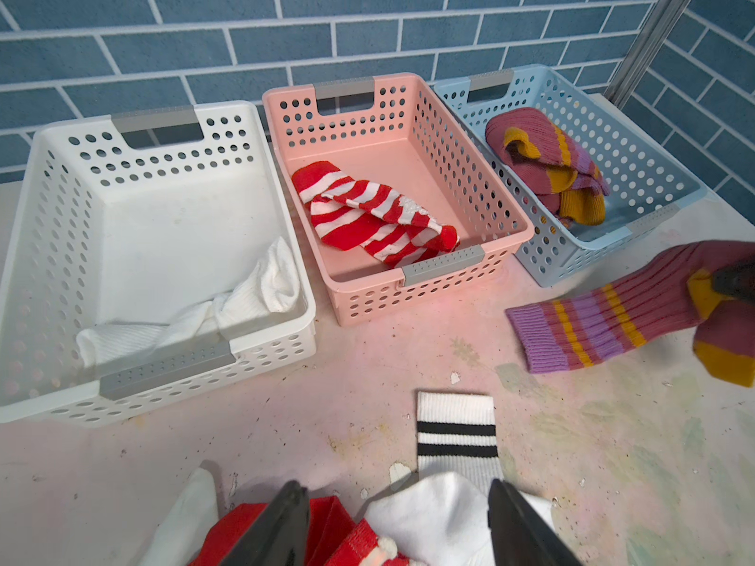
the striped sock at (457, 433) along-axis distance ahead of gripper	144 mm
the striped sock at (457, 433) lateral offset relative to the gripper	54 mm right
